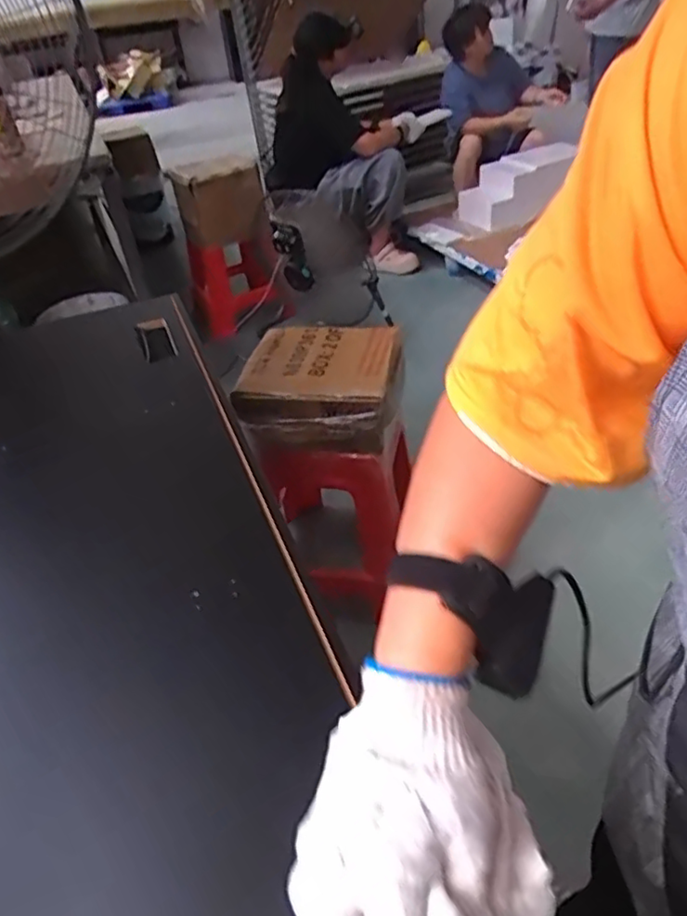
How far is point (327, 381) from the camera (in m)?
1.270
